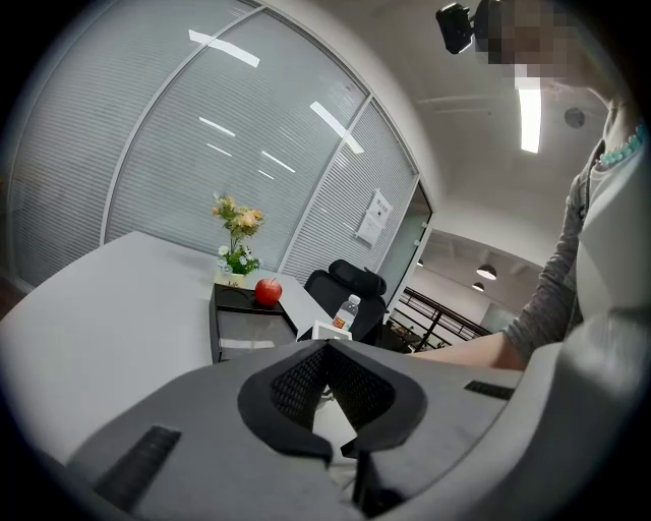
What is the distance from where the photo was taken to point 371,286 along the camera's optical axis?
925 millimetres

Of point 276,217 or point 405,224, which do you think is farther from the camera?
point 405,224

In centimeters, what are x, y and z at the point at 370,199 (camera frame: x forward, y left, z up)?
(133.6, -40.1, 57.0)

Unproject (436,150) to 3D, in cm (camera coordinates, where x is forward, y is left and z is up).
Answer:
(168.5, -161.8, 165.0)

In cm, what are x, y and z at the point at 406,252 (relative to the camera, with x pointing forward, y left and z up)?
(240.3, -132.1, 14.3)

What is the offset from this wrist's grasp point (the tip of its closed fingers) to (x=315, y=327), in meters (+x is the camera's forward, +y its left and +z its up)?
(0.084, 0.023, -0.034)

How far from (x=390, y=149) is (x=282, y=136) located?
1.089m

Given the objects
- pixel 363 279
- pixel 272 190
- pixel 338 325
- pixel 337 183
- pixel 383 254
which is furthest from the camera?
pixel 383 254

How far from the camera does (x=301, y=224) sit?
101.5cm

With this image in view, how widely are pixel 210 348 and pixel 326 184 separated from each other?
3.632 ft

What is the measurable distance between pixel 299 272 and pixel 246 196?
644 millimetres

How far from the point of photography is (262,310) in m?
0.402

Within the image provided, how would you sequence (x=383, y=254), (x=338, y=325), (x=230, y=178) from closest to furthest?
(x=338, y=325) < (x=230, y=178) < (x=383, y=254)

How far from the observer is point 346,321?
0.524 m

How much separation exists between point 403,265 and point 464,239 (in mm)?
1091

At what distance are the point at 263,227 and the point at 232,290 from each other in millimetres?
584

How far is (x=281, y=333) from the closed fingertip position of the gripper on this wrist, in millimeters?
314

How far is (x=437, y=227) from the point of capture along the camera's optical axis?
222.6cm

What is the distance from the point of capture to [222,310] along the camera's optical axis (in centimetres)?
32.7

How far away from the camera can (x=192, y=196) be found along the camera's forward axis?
620 millimetres

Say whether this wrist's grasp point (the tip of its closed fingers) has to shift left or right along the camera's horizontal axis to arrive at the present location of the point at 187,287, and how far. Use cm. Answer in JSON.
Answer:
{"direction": "left", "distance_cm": 47.9}

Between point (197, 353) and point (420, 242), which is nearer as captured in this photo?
point (197, 353)

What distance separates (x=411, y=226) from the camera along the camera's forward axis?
7.969ft

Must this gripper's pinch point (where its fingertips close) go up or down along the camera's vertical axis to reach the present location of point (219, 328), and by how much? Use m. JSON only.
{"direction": "down", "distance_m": 0.090}

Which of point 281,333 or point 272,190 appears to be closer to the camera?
point 281,333

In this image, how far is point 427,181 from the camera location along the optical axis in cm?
176.7

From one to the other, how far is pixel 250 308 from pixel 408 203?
1.974 meters
